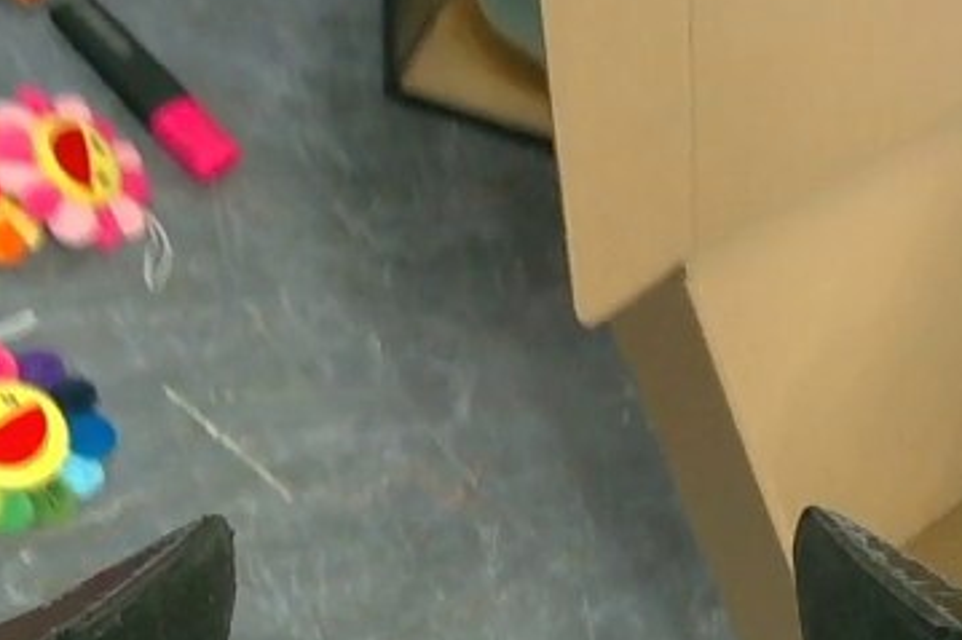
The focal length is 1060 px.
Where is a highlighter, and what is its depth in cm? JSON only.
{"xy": [124, 65], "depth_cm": 46.7}
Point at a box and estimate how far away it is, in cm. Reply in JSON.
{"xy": [893, 204], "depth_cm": 42.5}
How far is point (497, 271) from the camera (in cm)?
54.2
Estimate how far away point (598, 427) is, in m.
0.531
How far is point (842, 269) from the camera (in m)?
0.417
